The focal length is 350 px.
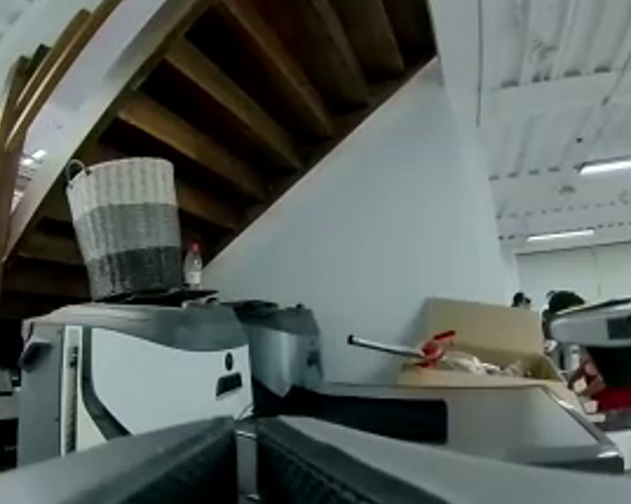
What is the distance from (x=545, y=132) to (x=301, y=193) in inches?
101.84

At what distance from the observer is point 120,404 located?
73.5 cm

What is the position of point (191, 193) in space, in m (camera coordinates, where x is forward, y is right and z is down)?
(1.790, -0.659, -0.319)

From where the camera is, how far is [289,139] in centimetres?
196.1

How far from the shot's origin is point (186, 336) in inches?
33.26

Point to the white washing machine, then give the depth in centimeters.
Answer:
(125, 378), 75.1 centimeters

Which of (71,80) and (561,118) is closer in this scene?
(71,80)

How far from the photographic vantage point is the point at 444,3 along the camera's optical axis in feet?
4.659

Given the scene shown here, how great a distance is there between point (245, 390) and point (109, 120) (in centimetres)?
104.5

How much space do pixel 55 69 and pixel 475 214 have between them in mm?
2206

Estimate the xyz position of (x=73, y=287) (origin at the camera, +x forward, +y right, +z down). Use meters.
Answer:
(1.659, -1.326, 0.202)

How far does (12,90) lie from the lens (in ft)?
4.032

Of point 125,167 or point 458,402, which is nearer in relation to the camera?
point 458,402

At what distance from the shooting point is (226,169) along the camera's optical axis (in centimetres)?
174.2

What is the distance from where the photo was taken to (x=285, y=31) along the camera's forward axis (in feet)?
4.526

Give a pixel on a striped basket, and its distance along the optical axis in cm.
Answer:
(125, 228), 95.6 cm

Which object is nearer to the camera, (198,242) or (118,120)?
(118,120)

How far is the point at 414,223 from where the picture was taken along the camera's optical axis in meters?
1.982

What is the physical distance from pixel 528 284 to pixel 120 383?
7.229 metres
